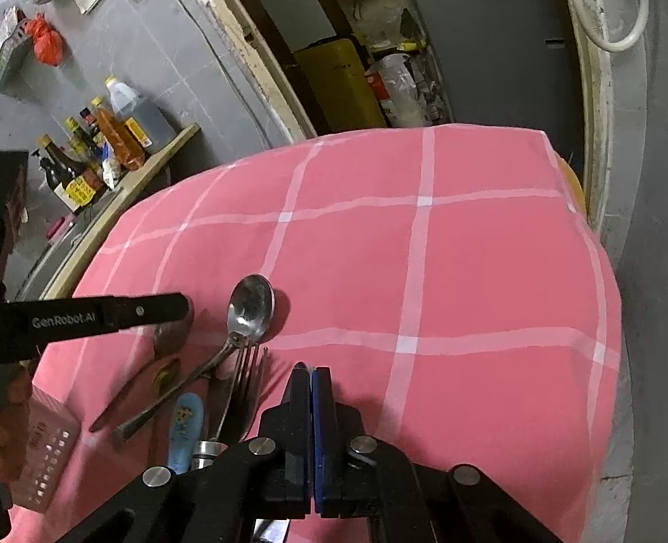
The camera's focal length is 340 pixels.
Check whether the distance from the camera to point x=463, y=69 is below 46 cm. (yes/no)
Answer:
no
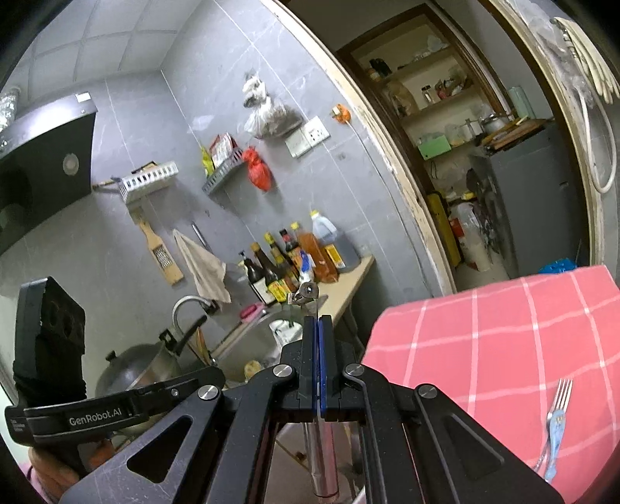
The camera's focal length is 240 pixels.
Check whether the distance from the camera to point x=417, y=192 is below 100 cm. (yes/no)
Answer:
yes
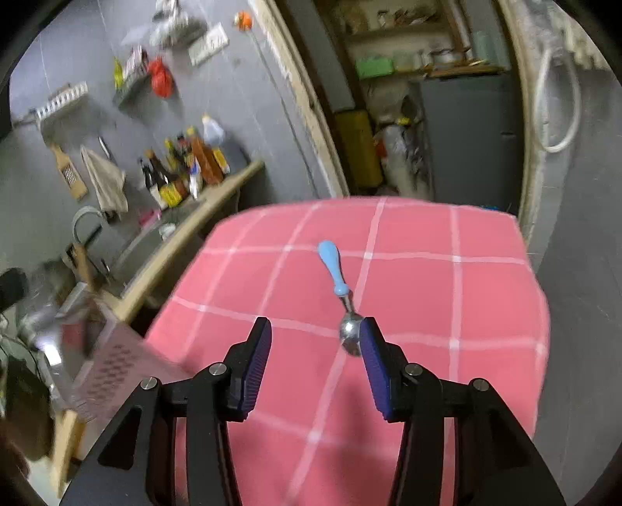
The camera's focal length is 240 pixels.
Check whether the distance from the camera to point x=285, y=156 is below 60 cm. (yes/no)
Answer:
no
